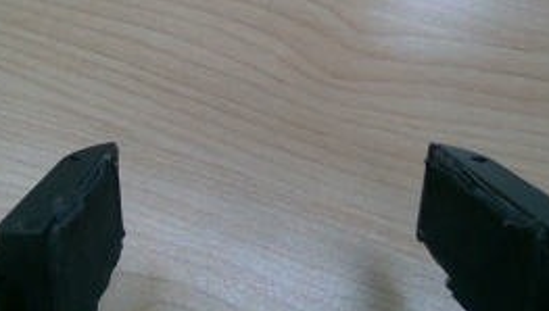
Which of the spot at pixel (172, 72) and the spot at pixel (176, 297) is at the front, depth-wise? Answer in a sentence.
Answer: Pretty sure it's the spot at pixel (176, 297).
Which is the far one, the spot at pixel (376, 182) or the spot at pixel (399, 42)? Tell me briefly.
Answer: Looks like the spot at pixel (399, 42).
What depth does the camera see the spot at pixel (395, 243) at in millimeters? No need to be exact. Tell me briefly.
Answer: Around 128 mm.
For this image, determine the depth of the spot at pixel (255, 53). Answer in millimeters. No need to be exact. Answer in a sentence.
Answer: Its depth is about 162 mm.
